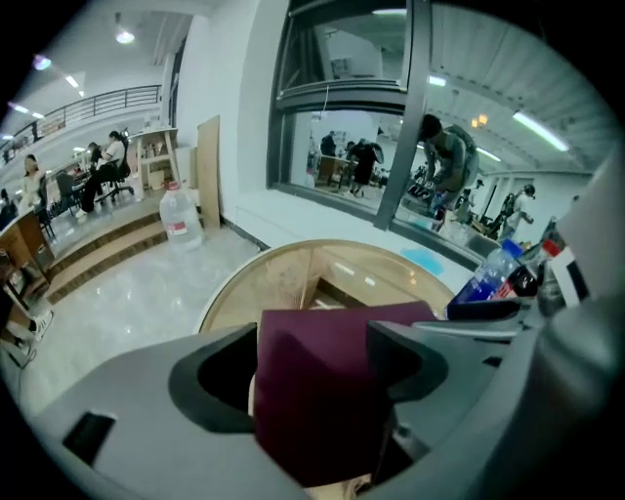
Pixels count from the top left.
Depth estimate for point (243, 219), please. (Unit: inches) 40.3 inches
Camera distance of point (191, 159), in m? 1.199 metres
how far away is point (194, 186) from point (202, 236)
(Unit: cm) 83.3 centimetres
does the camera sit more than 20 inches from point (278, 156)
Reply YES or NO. YES
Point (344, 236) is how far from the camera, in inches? 25.4 inches
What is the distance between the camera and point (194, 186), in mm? 1332 millimetres
